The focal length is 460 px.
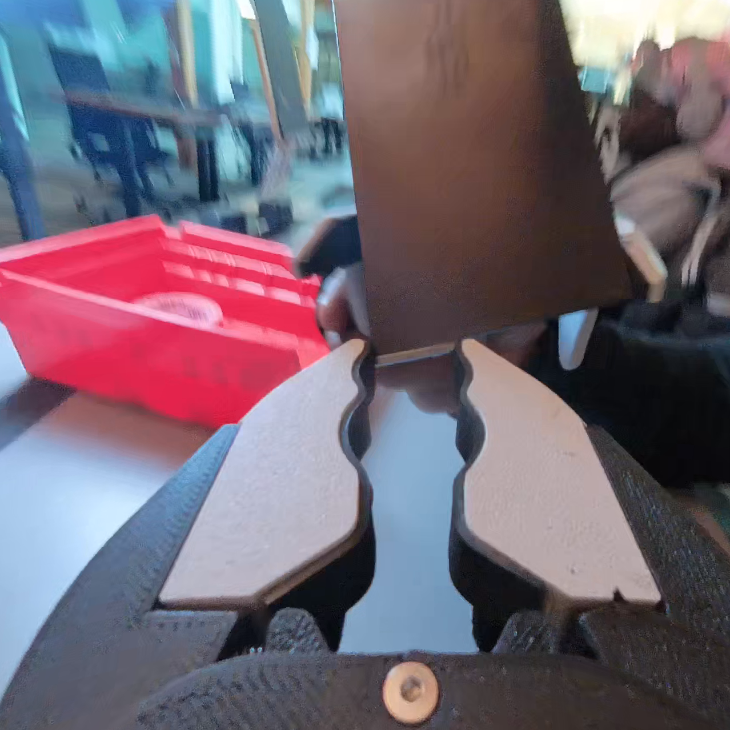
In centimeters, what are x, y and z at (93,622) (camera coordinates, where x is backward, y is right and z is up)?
(-6.3, -3.4, -3.3)

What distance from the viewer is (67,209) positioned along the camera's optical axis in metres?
3.543

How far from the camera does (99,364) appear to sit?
15.68 inches

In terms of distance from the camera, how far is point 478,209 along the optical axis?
13.3 cm

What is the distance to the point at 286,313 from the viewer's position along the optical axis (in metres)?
0.547

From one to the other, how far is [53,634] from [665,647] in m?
0.077

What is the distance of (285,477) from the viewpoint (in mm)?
83

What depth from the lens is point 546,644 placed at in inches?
2.14

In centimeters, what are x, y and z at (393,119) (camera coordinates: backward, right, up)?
(-14.2, 1.0, 7.5)

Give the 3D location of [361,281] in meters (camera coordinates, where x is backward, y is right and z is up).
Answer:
(-0.184, 0.000, 0.033)

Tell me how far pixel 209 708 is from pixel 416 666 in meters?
0.022

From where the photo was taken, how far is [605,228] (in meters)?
0.124

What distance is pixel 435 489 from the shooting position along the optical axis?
1.215 ft

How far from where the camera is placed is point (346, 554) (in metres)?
0.069
